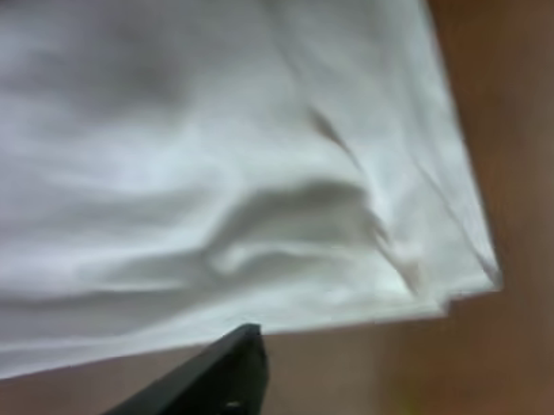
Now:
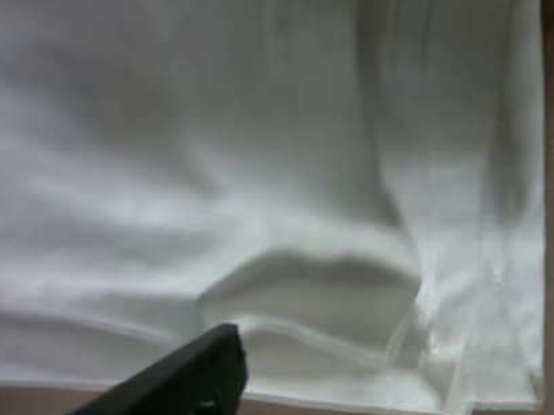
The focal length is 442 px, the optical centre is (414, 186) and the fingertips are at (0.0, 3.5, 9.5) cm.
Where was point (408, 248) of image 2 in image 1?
[355, 165]
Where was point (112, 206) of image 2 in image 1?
[115, 179]
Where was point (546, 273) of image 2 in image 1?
[472, 167]
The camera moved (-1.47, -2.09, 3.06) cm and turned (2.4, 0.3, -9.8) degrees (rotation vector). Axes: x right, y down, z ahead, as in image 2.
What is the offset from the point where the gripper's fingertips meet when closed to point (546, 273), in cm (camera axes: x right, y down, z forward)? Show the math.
Same point in image 1: (472, 167)
Lens distortion: small
With the camera's turn undone = (472, 167) rotated by (-2.4, -0.3, 9.8) degrees = (470, 195)
Shift in y = 195 − 273 = -78 px
Pixels from centre = 195 − 186 = 9 px
Depth = (focal length × move down − pixels from centre × move ahead) ÷ shift = (442 × (-2.09) − 9 × 3.06) ÷ (-78) = (-923.78 − 27.54) ÷ (-78) = -951.32 ÷ (-78) = 12.2 cm
Right of the camera = (x − centre x) × depth ÷ focal length = (546 − 414) × 12.2 ÷ 442 = 3.6 cm
Down from the camera = (y − centre y) × depth ÷ focal length = (273 − 186) × 12.2 ÷ 442 = 2.4 cm
From the fingertips = (right, down, depth) − fingertips = (3.6, 2.4, 12.2) − (0.0, 3.5, 9.5) = (3.6, -1.1, 2.7) cm
Would closing now pinch that exact spot? no
